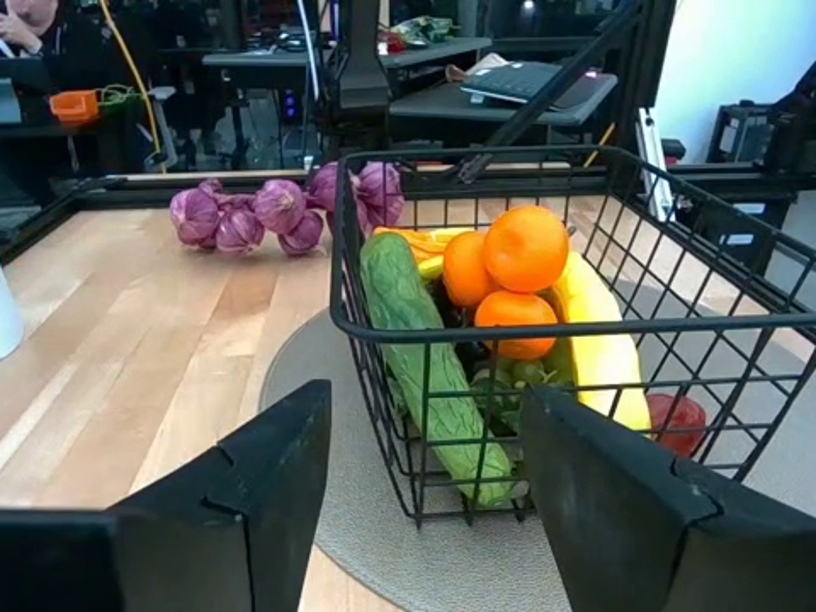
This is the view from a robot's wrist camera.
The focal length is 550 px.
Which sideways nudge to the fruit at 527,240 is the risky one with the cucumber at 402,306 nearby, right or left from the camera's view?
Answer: Left.
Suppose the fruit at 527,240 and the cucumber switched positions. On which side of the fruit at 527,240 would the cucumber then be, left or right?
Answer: Right.
